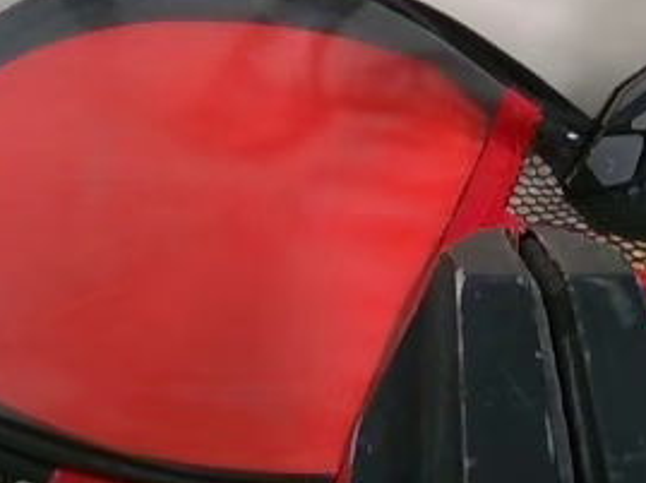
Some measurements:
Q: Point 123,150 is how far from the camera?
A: around 22.9 centimetres
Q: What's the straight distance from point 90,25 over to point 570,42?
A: around 14.5 centimetres
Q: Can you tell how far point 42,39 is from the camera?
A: around 25.0 centimetres
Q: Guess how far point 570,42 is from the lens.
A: around 29.4 centimetres
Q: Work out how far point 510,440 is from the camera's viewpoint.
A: around 6.3 centimetres
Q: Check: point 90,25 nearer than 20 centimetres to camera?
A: nope
